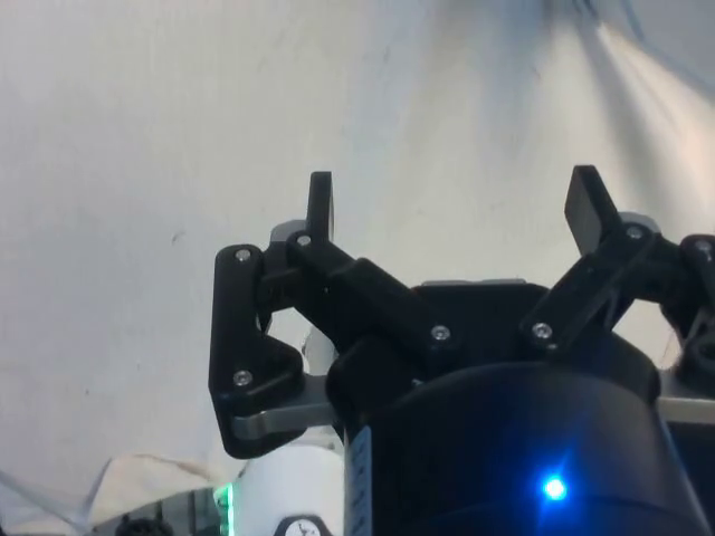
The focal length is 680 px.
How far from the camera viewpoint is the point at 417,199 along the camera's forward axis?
62.9 cm

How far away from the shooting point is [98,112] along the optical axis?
0.542m

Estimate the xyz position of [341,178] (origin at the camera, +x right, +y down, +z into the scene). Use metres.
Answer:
(-0.016, -0.091, 0.604)

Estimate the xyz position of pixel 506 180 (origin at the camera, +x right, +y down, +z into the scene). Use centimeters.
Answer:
(13.6, -9.2, 62.8)

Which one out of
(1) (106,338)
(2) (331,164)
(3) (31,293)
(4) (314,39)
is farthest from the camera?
(1) (106,338)

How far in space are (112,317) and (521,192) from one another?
16.21 inches

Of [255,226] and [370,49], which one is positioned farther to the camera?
[255,226]

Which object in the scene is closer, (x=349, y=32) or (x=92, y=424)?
(x=349, y=32)

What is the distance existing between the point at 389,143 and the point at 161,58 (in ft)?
0.644

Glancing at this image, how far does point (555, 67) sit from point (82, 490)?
69.7 centimetres

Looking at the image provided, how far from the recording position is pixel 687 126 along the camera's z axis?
0.616 metres

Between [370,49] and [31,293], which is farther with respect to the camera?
[31,293]

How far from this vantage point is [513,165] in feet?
2.034

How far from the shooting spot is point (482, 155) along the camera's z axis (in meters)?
0.609

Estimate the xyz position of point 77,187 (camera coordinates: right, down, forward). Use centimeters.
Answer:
(-23.8, -7.9, 57.8)

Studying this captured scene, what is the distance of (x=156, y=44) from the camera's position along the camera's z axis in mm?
516

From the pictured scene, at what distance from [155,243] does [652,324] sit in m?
0.546

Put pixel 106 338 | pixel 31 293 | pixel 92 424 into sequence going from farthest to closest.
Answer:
pixel 92 424 > pixel 106 338 > pixel 31 293

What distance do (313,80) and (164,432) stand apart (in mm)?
441

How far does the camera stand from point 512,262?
0.691m

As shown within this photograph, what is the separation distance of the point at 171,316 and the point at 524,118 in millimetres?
383

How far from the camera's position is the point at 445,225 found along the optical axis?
0.651 meters

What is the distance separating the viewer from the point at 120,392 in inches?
28.67
